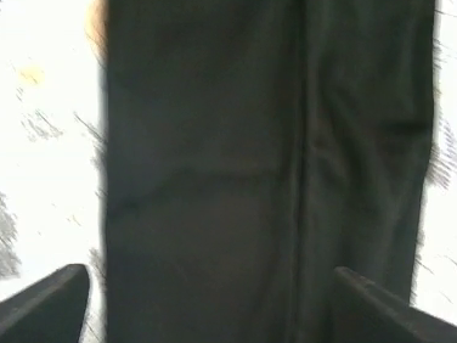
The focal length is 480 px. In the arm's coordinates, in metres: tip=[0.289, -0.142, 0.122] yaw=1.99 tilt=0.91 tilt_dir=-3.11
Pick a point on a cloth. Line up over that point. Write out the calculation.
Cloth: pixel (255, 190)
Spot straight below the gripper: (120, 245)
Gap right in the picture ≈ 0.076 m
Gap up in the picture ≈ 0.028 m
Picture right, in the arm's axes = (cos(yaw), sin(yaw)) = (cos(1.99), sin(1.99)) = (-0.407, 0.913)
Picture up, in the arm's axes = (-sin(yaw), cos(yaw)) = (-0.913, -0.407)
Move = gap right × picture right + gap up × picture up = 0.076 × (-0.407, 0.913) + 0.028 × (-0.913, -0.407) = (-0.056, 0.058) m
Target = tip + move = (0.289, -0.142) + (-0.056, 0.058) = (0.233, -0.084) m
Distance to move = √((-0.056)² + 0.058²) = 0.081 m
Lined up before moving (within 0.02 m)? 0.081 ≥ 0.02, so no
